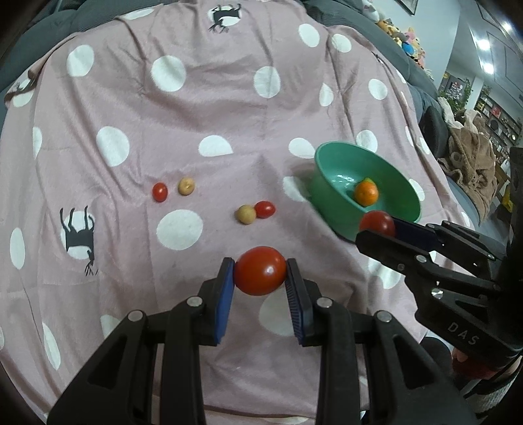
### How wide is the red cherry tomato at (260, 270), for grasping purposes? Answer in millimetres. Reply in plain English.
I'd estimate 29 mm.

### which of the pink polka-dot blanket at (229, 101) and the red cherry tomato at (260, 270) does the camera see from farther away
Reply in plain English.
My answer is the pink polka-dot blanket.

